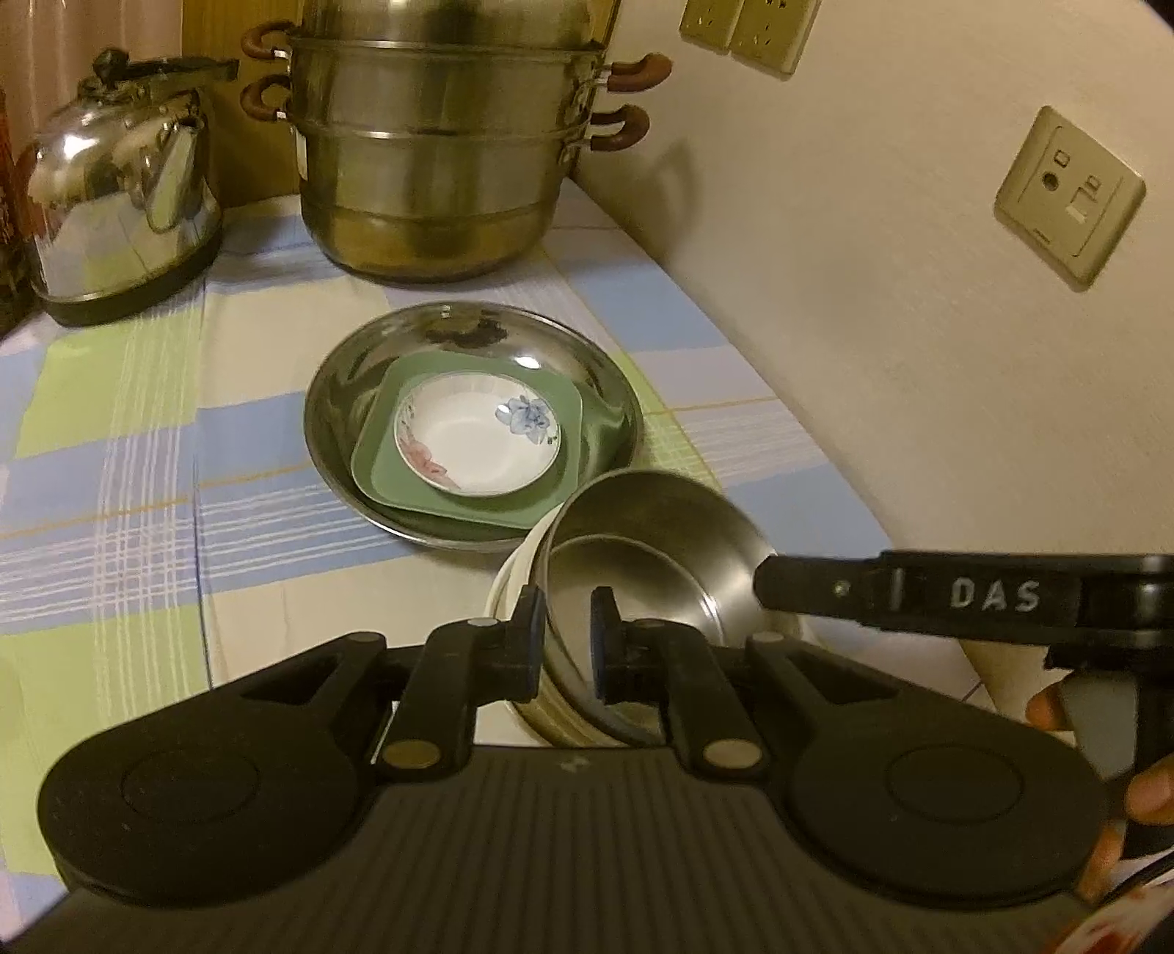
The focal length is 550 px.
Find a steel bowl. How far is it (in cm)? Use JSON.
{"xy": [340, 395], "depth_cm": 32.5}
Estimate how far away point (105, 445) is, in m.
0.288
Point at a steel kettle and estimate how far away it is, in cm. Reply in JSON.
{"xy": [152, 207], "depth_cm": 31.3}
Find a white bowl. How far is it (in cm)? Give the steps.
Location: (470, 432)
Opposite edges: (395, 434), (560, 434)
Size in the image = 560 - 395 = 165 px
True size ~ 10.5 cm
Depth = focal length * true size / size in the image = 550 * 10.5 / 165 = 35.0 cm
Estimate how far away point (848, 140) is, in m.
0.338
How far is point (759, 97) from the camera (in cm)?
40.0
